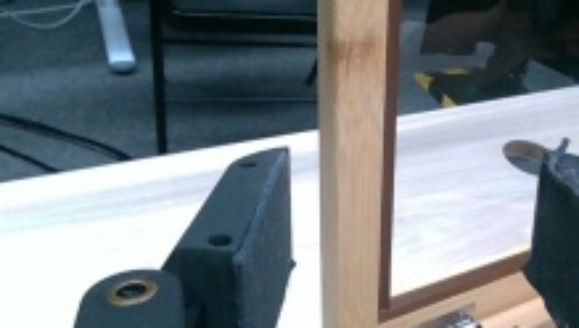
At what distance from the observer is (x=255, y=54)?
185.7 centimetres

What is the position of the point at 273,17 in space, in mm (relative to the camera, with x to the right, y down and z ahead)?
(-28, -292, 1159)

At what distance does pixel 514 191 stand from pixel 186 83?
4.987 feet

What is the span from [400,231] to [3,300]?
0.220 metres

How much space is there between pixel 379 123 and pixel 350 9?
0.125 feet

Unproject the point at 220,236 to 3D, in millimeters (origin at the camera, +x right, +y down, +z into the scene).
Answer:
(-9, 10, 79)

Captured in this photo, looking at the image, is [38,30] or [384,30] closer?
[384,30]

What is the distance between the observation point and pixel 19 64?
1.675 meters

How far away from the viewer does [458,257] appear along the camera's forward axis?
229mm

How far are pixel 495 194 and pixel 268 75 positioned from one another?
1574 millimetres

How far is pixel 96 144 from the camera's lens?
1424mm

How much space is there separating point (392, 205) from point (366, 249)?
0.061 ft

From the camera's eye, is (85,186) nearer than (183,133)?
Yes

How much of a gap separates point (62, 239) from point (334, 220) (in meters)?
0.216

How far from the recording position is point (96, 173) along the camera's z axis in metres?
0.400

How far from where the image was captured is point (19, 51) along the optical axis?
5.652 feet

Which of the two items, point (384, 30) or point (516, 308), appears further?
point (516, 308)

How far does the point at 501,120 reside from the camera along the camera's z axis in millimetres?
218

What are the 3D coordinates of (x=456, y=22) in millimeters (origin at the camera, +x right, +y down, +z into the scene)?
(57, -49, 192)

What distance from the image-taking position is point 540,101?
0.736 feet

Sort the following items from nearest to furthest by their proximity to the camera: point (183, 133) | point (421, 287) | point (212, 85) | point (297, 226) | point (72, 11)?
point (421, 287), point (297, 226), point (183, 133), point (212, 85), point (72, 11)

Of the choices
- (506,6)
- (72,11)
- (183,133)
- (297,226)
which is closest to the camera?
(506,6)

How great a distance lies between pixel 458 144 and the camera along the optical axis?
211mm
